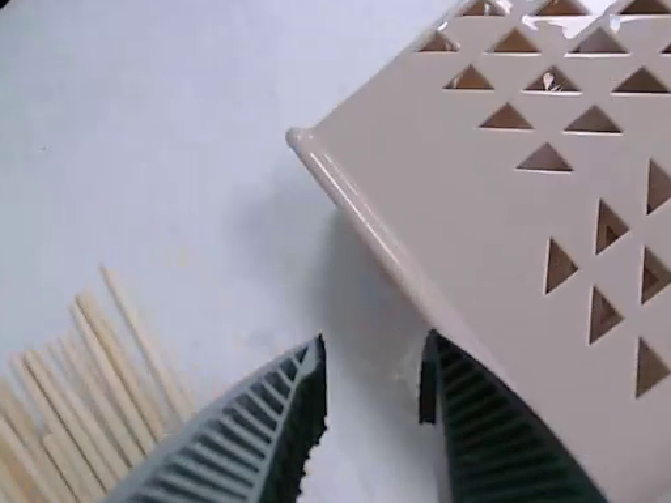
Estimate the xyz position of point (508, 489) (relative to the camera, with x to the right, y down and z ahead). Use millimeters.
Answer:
(26, 36, 90)

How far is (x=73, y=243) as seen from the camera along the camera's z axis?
0.260m

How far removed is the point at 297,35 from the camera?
0.808 feet

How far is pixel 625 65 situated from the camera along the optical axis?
166mm

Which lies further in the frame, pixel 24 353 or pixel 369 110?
pixel 24 353

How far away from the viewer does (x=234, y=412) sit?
113mm

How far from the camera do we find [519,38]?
0.176 m

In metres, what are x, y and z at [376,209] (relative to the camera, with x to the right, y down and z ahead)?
(0.012, -0.012, 0.171)

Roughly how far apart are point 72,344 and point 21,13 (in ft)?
0.517

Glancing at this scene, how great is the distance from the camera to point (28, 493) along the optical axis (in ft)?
0.780

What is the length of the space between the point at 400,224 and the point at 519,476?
8.6cm

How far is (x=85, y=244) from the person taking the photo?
0.258 m

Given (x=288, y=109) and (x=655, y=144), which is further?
(x=288, y=109)

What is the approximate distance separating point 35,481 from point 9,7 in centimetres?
21.4

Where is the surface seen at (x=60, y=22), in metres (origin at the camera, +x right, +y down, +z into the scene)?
(-0.126, -0.105, 0.275)

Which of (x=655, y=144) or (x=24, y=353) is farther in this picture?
(x=24, y=353)

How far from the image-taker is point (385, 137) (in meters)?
0.177

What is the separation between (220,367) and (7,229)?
11.8cm

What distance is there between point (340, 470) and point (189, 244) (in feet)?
0.355

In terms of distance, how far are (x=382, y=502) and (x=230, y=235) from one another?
118 mm

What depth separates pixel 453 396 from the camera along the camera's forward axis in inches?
4.49
